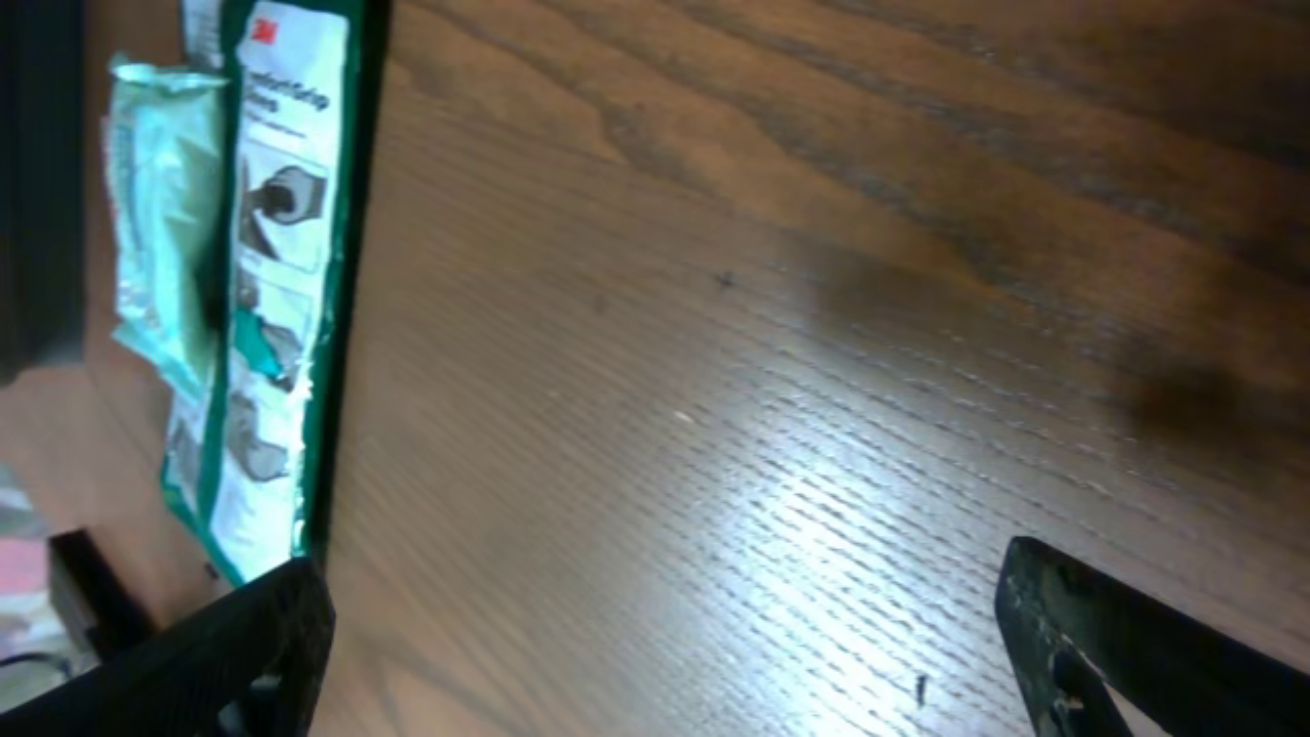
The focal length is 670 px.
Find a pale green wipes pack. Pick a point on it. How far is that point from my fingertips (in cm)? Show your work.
Where the fingertips would meet: pixel (647, 609), depth ≈ 9.5 cm
Pale green wipes pack: pixel (166, 132), depth ≈ 24.4 cm
Ahead = object depth - fingertip depth = 24.4 - 9.5 = 14.9 cm
Right of the fingertips ≈ -17.9 cm
Down from the fingertips ≈ -12.2 cm
Total distance = √(ahead² + right² + down²) = √(14.9² + (-17.9)² + (-12.2)²) = 26.3 cm
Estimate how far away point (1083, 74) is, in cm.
10.8
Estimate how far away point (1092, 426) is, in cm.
11.4
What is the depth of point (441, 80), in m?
0.199
